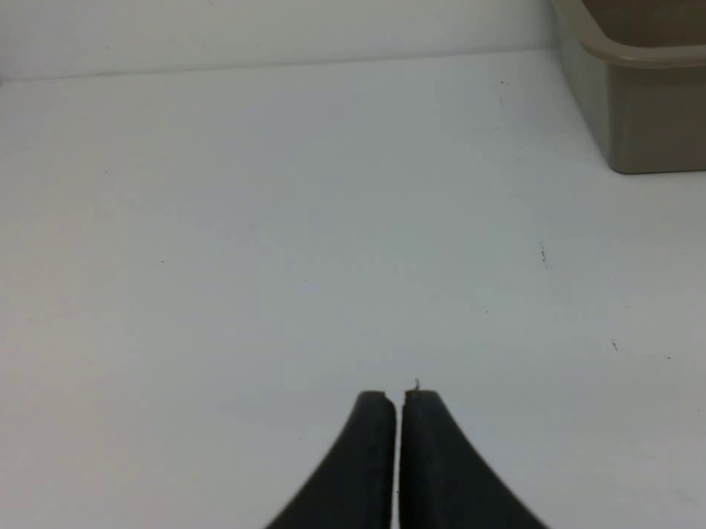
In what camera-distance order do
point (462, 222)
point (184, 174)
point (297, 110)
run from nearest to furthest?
point (462, 222)
point (184, 174)
point (297, 110)

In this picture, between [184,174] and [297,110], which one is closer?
[184,174]

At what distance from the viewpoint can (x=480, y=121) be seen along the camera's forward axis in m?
0.47

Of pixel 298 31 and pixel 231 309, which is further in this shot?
pixel 298 31

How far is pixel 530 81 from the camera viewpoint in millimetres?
511

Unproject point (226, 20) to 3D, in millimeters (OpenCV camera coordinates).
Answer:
(-99, -192, 538)

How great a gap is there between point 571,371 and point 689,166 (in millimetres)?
175

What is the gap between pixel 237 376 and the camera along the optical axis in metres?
0.32

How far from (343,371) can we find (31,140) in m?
0.33

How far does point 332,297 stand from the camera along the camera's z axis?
1.146 ft

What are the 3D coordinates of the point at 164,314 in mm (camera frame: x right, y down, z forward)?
(-96, 26, 351)

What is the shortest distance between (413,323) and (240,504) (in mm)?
117

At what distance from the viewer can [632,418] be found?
10.95 inches

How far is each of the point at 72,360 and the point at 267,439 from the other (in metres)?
0.11

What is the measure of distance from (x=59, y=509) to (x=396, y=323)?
0.16m

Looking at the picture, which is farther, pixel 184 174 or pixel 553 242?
pixel 184 174

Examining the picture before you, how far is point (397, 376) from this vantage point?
12.05 inches

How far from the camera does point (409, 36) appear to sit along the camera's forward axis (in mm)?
548

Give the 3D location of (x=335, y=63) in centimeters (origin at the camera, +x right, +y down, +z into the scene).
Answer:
(-1.5, -16.7, 56.4)

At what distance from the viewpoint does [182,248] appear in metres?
0.39

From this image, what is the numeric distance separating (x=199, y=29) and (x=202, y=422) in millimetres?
358

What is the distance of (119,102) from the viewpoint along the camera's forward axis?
1.772ft

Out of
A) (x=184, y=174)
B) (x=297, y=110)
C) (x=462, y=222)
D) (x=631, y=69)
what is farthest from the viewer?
(x=297, y=110)
